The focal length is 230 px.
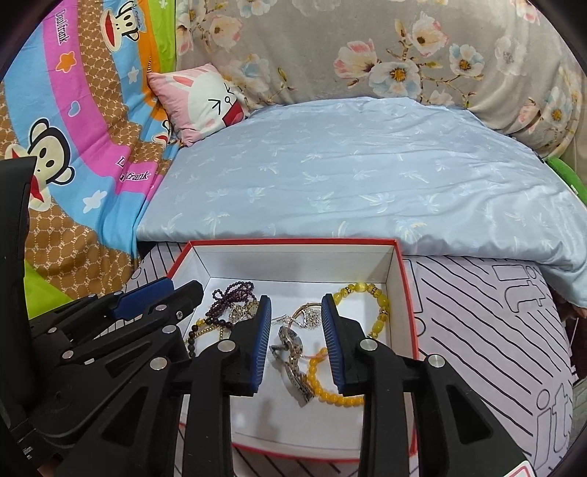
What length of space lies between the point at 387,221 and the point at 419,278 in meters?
0.078

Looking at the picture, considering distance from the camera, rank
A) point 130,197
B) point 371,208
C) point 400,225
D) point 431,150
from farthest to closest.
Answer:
point 431,150 → point 130,197 → point 371,208 → point 400,225

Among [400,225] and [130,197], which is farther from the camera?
[130,197]

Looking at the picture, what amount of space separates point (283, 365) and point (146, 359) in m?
0.152

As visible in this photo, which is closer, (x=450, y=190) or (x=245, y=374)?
(x=245, y=374)

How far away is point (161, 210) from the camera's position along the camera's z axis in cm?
37.0

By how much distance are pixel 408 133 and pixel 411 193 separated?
0.348 meters

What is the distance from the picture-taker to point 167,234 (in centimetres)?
32.5

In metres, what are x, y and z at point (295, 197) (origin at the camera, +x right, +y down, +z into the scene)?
(0.001, -0.073, 0.329)

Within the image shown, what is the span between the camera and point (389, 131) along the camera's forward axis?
1.743 ft

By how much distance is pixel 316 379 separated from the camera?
0.569ft

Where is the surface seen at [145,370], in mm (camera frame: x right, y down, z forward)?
(-50, 41, 56)

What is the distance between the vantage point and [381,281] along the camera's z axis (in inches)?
9.32

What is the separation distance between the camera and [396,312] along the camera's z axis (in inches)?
7.30

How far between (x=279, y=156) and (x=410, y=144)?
12.25 inches

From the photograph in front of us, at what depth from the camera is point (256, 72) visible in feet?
2.448

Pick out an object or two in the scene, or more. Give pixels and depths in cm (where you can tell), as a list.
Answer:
- thin rose-gold bangle [298, 312]
- pink rabbit pillow [201, 98]: 64.9 cm
- yellow bead bracelet [383, 309]
- metal-link watch [291, 348]: 19.1 cm

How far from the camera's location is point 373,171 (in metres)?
0.361
